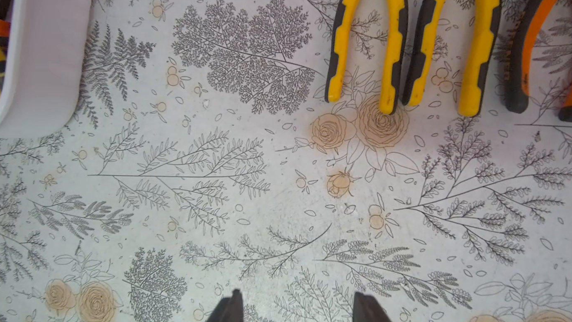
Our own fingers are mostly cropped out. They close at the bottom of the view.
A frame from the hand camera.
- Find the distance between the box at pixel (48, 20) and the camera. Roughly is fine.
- Estimated at 21 centimetres.
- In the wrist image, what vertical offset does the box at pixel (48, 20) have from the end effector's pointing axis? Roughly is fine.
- It's 8 centimetres up.
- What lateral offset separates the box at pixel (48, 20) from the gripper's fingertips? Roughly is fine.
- Something like 19 centimetres left.
